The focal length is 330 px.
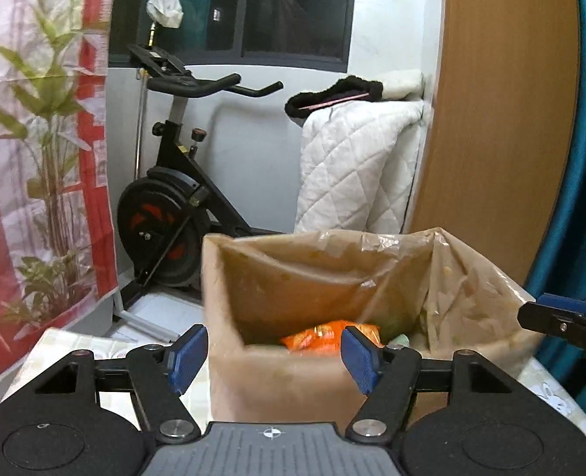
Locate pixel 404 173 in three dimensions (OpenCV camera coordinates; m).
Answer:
(0.277, -0.162, 0.760)

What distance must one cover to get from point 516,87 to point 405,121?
11.43 inches

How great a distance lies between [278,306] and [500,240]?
0.532 metres

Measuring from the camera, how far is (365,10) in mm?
931

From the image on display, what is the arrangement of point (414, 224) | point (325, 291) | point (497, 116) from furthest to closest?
1. point (414, 224)
2. point (497, 116)
3. point (325, 291)

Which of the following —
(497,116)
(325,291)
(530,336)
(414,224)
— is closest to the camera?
(530,336)

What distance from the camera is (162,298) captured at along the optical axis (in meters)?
1.233

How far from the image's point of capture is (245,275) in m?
0.369

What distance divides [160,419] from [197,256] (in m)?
1.135

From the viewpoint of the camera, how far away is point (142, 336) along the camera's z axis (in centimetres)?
101.2

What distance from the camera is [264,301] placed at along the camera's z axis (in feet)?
1.276

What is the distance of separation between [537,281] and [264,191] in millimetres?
984

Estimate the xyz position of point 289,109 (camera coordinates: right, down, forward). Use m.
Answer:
(-0.007, -0.387, 0.921)

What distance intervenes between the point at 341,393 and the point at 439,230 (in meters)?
0.316

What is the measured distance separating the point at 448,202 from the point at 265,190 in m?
0.749

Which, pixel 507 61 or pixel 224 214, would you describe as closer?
pixel 507 61

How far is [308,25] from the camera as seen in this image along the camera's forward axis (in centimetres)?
106.5

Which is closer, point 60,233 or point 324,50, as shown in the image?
point 60,233

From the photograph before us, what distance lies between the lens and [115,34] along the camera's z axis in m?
1.024

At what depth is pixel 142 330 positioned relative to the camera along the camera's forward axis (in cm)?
102.5

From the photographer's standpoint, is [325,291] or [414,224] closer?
[325,291]

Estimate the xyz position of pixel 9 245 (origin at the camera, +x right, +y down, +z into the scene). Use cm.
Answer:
(-66.0, 0.7, 53.9)

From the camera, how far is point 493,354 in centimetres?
19.2
